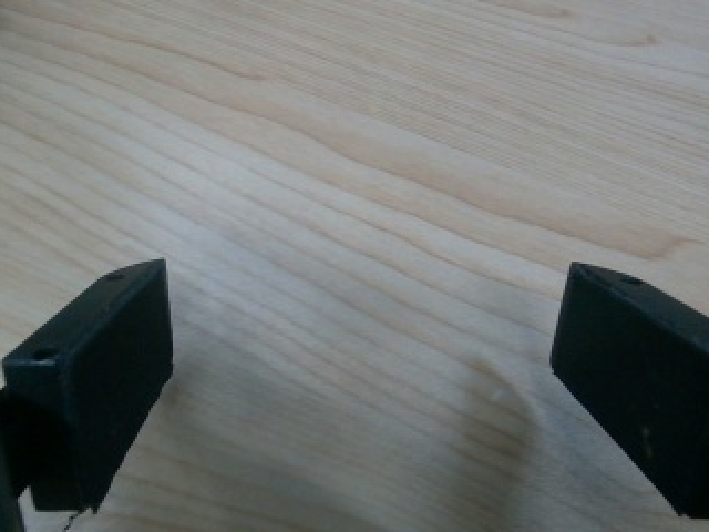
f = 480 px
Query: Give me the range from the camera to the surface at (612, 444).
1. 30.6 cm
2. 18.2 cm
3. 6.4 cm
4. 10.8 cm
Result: 4
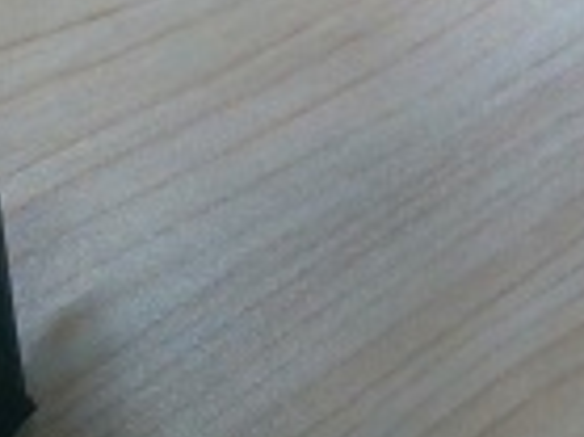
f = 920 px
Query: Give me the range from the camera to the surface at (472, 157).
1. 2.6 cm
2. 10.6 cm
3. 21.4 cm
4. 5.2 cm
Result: 2
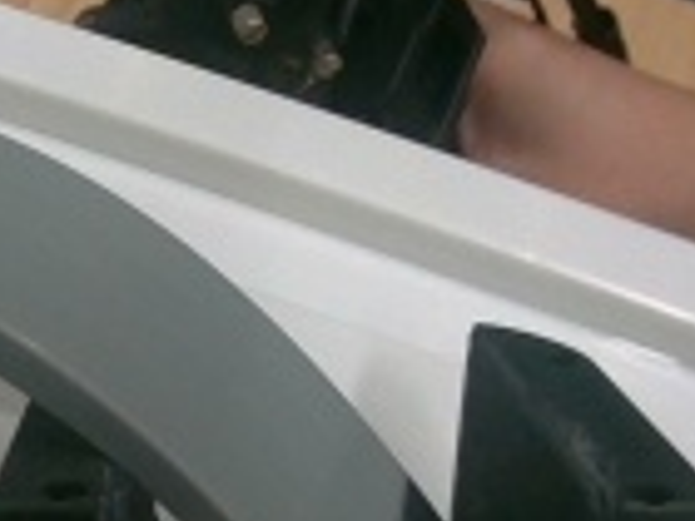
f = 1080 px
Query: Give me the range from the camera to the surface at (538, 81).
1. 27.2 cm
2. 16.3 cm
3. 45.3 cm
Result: 1
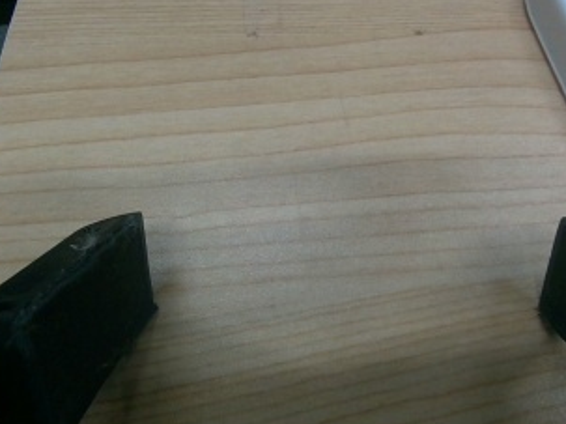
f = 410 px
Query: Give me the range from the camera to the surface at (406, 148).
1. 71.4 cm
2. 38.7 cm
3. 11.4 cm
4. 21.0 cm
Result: 3
